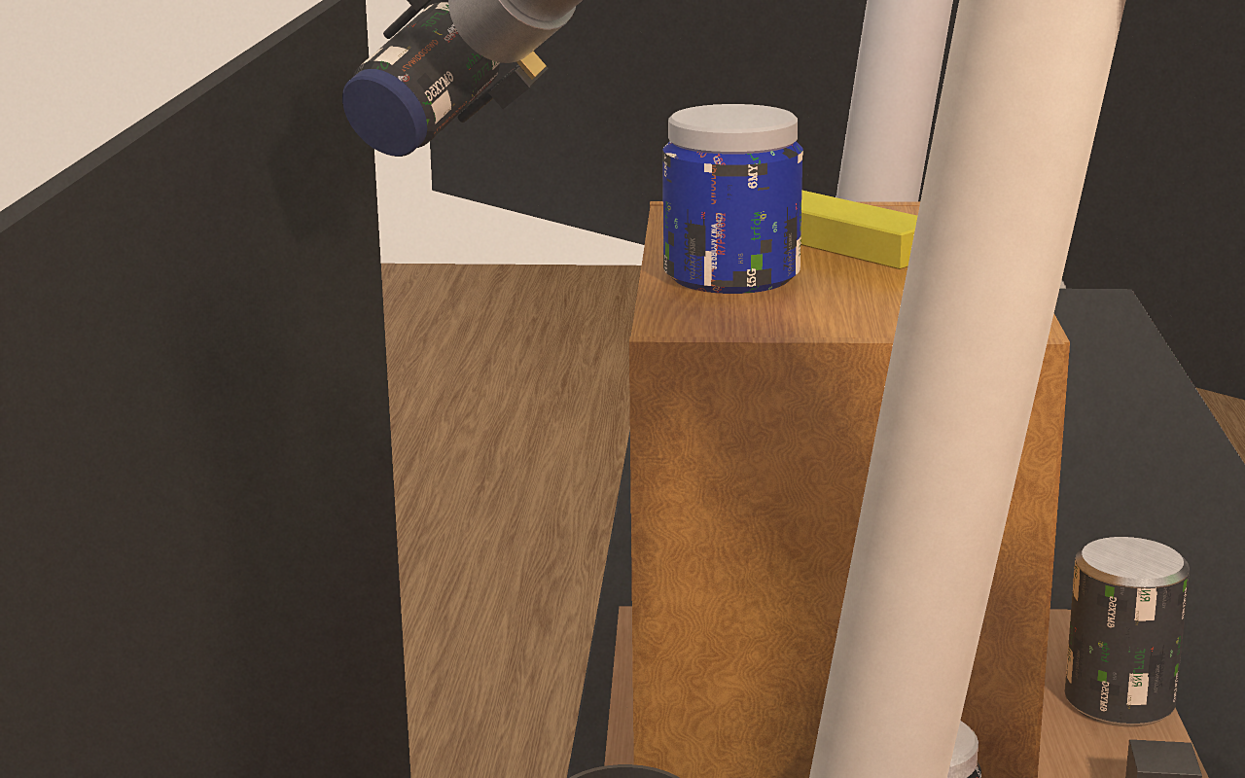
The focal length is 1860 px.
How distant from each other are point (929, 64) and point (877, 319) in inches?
16.40

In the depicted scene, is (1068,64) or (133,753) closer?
(1068,64)

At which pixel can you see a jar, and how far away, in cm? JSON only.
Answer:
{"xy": [732, 198], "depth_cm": 108.8}

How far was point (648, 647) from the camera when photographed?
109.3cm

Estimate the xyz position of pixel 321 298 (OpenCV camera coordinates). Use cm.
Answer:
(-31.6, -9.6, 195.1)

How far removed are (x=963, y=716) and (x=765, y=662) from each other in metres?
0.122

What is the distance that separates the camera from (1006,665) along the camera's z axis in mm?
1085

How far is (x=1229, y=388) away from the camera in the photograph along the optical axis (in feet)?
14.942

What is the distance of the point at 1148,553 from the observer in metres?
1.246

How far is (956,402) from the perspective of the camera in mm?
702

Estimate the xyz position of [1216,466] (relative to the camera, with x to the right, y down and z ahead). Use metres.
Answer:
(0.537, 0.070, 1.679)

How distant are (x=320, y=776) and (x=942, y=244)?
4.718 feet

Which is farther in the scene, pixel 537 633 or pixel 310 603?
pixel 537 633

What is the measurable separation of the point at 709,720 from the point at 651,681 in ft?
0.141

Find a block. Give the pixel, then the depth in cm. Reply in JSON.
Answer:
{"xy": [857, 229], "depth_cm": 117.3}

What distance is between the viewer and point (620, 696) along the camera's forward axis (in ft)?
4.248

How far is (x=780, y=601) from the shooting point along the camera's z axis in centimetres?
107.8

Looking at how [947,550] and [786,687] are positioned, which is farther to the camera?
[786,687]

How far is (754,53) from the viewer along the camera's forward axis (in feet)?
17.675
